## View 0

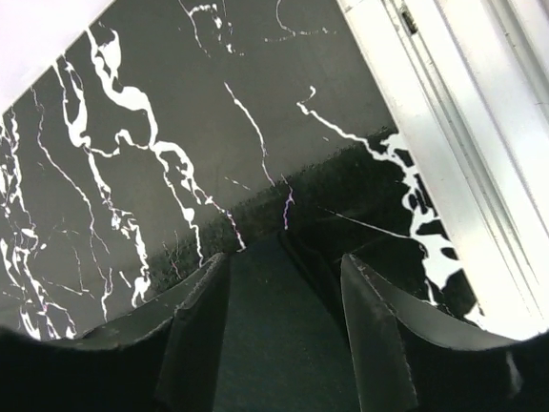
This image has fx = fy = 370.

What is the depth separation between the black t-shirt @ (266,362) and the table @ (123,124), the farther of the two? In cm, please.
3.0 cm
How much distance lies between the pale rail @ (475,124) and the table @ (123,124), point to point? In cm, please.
17.5 cm
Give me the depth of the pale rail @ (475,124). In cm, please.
13.5 cm
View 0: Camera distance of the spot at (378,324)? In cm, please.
8.9 cm
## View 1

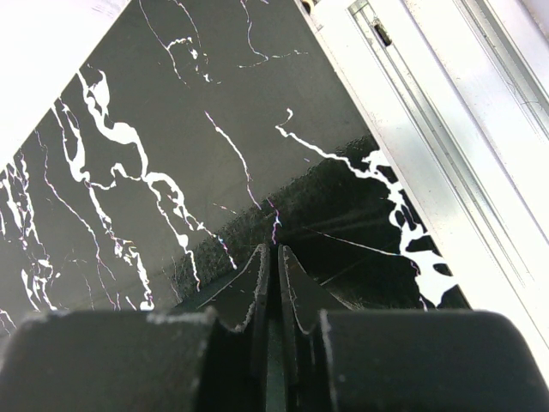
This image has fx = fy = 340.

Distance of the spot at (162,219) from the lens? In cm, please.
18.5 cm
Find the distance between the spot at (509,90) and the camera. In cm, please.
11.1 cm
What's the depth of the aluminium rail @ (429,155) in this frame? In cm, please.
12.3 cm
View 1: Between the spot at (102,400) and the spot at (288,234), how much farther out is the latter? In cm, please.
12.3 cm
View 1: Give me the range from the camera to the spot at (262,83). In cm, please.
14.7 cm
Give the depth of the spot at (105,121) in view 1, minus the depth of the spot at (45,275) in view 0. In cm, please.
-6.2 cm
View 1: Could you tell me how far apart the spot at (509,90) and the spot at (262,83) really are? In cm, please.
9.3 cm
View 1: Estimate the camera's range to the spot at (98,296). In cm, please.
22.2 cm
